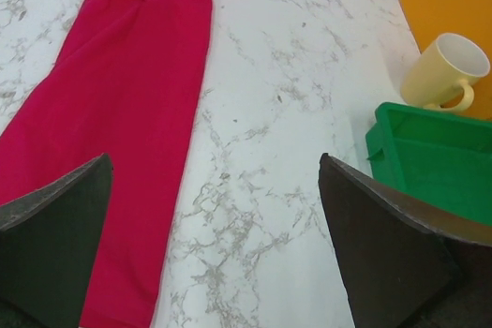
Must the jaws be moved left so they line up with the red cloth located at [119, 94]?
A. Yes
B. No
A
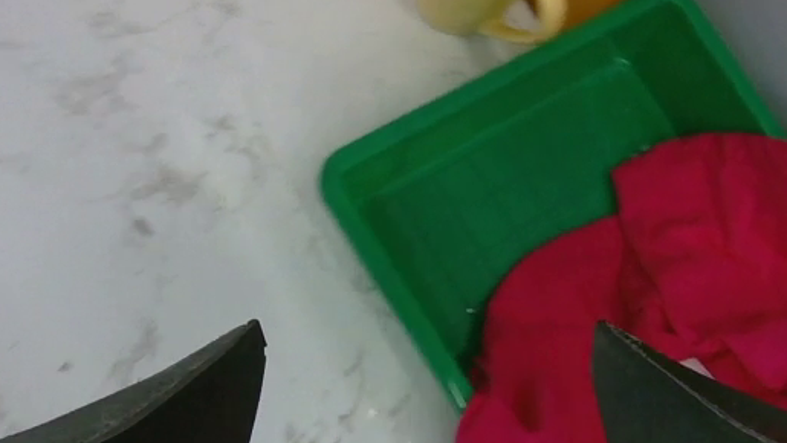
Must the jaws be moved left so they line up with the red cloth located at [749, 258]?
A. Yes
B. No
B
